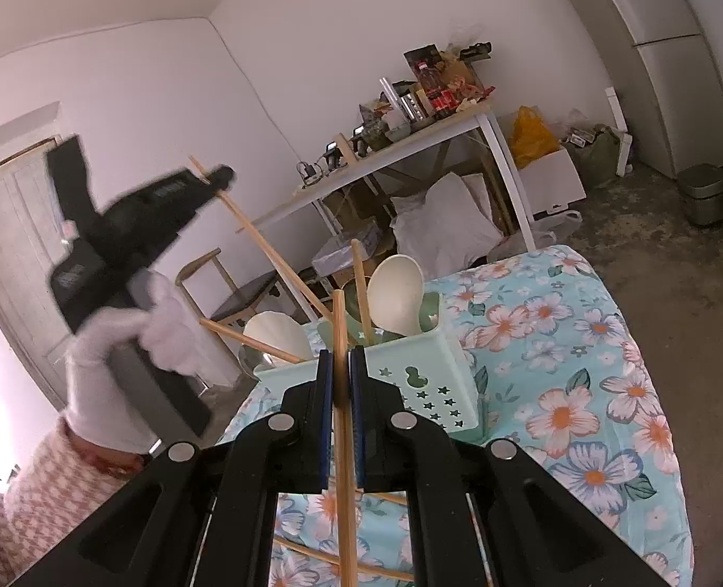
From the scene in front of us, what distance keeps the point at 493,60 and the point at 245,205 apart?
1.967 metres

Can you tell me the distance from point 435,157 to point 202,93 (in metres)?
1.816

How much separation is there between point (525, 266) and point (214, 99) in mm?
2567

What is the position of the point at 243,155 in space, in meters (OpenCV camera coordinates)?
(-0.880, -1.035, 2.162)

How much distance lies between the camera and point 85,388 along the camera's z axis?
5.24 inches

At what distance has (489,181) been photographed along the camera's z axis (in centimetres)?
151.7

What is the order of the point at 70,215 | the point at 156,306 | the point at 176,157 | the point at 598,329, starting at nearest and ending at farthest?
the point at 70,215 < the point at 156,306 < the point at 598,329 < the point at 176,157

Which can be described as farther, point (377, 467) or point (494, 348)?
point (494, 348)

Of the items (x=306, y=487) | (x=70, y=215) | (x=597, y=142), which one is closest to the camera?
(x=306, y=487)

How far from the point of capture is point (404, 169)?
6.748 feet

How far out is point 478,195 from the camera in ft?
4.887

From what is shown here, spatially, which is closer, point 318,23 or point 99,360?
point 99,360

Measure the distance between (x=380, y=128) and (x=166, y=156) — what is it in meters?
1.405

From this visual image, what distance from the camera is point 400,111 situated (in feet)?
4.297

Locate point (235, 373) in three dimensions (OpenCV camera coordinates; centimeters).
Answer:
(-73.9, 48.5, 178.3)

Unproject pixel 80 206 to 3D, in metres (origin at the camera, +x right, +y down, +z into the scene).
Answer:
(-0.160, -0.048, 0.128)

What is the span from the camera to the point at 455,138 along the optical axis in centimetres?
179.6

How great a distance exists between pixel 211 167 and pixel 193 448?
229.7 centimetres

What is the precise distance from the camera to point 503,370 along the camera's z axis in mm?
312

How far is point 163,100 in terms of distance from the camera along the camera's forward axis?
165.4cm

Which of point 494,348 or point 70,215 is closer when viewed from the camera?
point 70,215

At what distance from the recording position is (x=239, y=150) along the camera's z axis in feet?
7.050

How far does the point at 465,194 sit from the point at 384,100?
881mm
